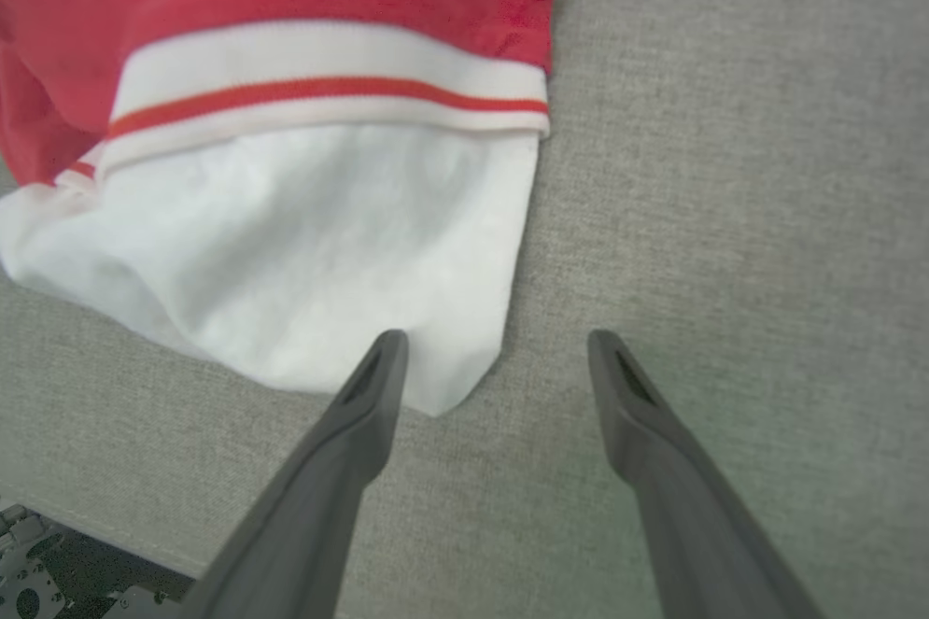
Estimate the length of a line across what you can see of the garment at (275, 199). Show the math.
Real size: about 12.7 cm
Edge pixels: (1, 199), (527, 199)
Size in the image = 527 - 1 = 526 px
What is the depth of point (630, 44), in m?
0.124
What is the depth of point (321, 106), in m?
0.087
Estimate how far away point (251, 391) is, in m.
0.137
